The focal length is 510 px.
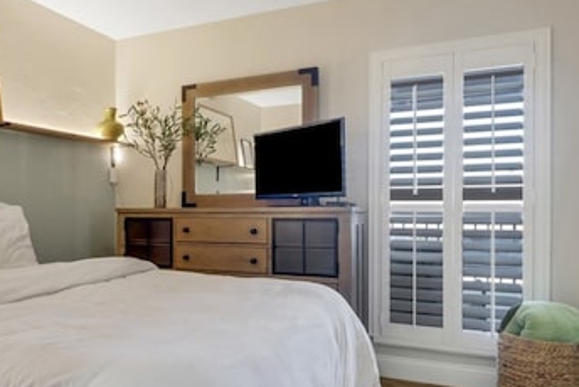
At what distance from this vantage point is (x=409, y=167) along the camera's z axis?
364 cm

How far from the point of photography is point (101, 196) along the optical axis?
13.5ft

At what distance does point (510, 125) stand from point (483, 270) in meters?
0.90

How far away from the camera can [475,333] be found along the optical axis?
3.44m

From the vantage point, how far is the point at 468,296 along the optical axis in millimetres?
3481

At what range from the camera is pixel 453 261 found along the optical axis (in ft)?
11.6

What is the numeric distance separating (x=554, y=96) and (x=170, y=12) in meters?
2.59

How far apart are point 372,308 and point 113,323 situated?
2498 mm

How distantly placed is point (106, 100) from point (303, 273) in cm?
233

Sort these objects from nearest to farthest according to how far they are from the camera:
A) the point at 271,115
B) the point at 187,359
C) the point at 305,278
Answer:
the point at 187,359, the point at 305,278, the point at 271,115

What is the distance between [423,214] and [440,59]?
0.99 metres

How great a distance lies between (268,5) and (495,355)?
9.23 feet

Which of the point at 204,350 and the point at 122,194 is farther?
the point at 122,194

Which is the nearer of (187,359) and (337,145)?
(187,359)

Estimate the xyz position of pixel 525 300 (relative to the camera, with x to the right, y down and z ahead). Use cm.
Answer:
(139, 66, 338)

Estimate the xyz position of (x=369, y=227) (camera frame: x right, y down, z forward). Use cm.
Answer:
(52, 25, 367)

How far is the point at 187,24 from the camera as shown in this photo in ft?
13.7

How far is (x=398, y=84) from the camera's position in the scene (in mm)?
3724

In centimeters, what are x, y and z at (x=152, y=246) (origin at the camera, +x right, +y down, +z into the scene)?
(-104, 40, 376)

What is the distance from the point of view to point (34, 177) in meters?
3.39

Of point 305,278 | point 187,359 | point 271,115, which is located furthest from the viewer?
point 271,115

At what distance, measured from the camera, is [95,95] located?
4.14 meters
